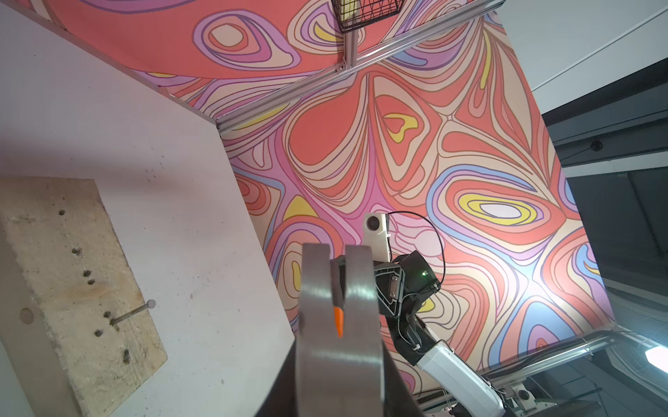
The estimated depth of the point at [384, 119] from the camera is 74.3 cm.
The estimated depth of the point at [433, 37] from the camera is 73.4 cm.
The estimated depth of the point at [474, 27] from the camera is 72.8 cm.
The estimated depth of the point at [287, 329] from the camera is 65.4 cm.
The estimated depth of the point at [581, 283] from the camera is 71.6 cm.
